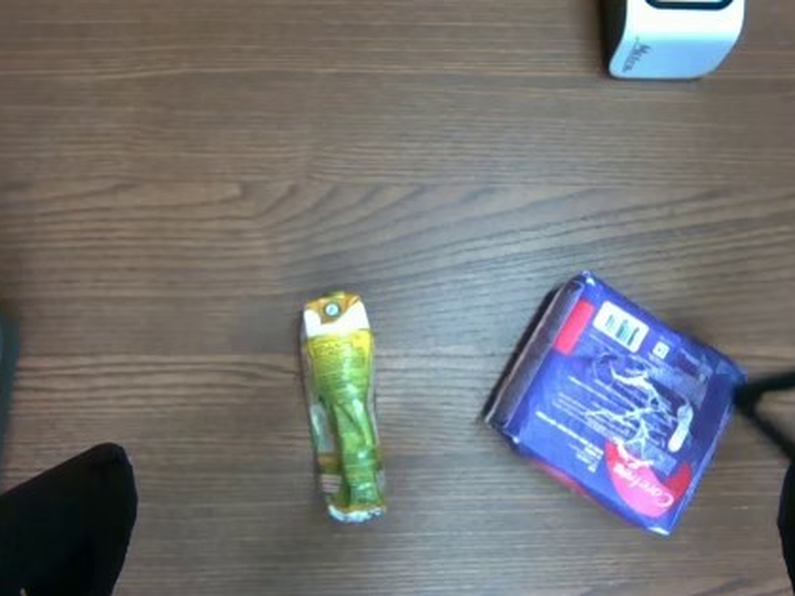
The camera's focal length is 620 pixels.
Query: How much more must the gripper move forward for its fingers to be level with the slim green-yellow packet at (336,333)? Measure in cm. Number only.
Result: 24.9
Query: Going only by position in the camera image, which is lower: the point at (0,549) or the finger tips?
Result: the point at (0,549)
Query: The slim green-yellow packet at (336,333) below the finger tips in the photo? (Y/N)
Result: N
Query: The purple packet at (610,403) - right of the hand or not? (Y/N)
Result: Y
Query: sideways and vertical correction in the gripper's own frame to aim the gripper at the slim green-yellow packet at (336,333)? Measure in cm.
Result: left 6.8, then down 13.3
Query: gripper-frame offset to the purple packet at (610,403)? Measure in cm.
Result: right 10.2, then down 17.8, then forward 23.8
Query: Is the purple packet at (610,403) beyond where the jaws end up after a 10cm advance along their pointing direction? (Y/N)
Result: Y
